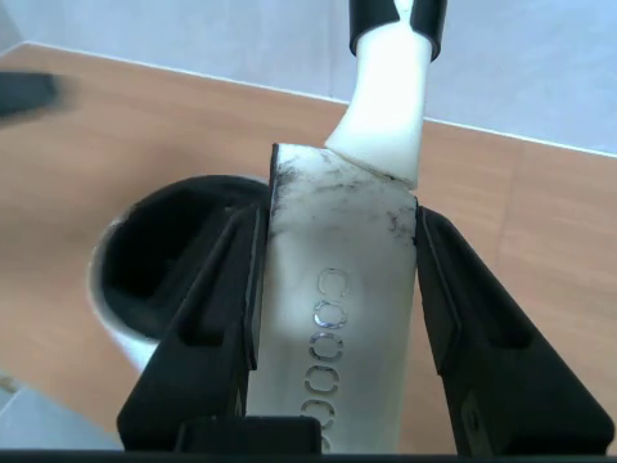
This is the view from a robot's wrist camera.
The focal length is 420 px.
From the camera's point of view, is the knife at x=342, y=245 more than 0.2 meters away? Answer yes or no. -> No.
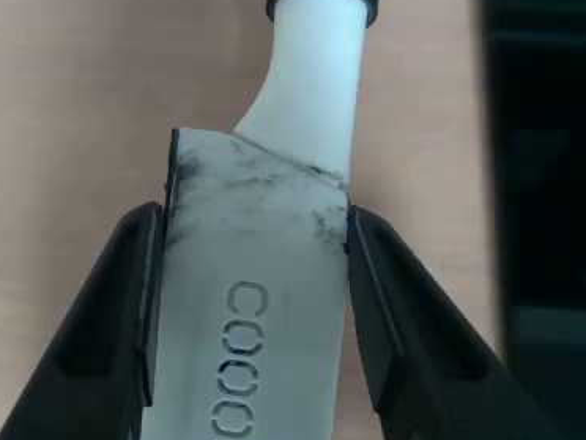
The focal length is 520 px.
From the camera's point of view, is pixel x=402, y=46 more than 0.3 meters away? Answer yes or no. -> No.
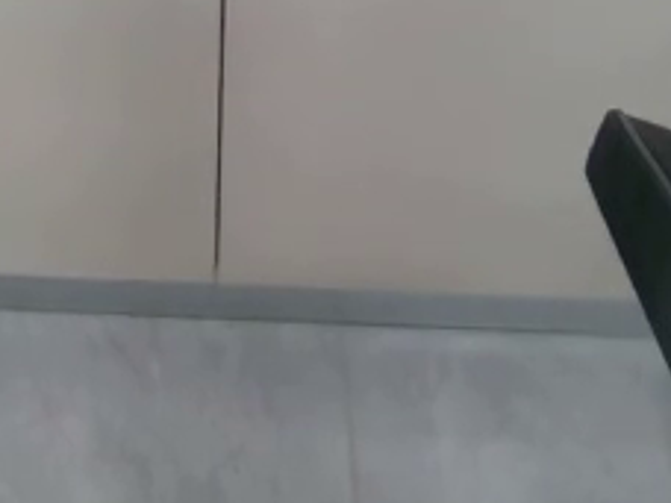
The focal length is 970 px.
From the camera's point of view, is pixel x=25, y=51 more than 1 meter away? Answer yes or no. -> No.
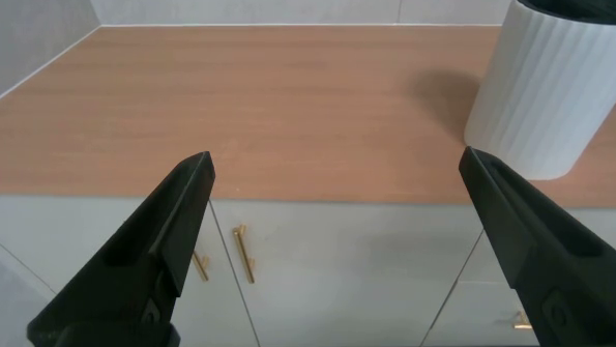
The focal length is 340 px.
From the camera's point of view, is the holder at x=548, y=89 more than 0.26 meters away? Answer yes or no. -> Yes.
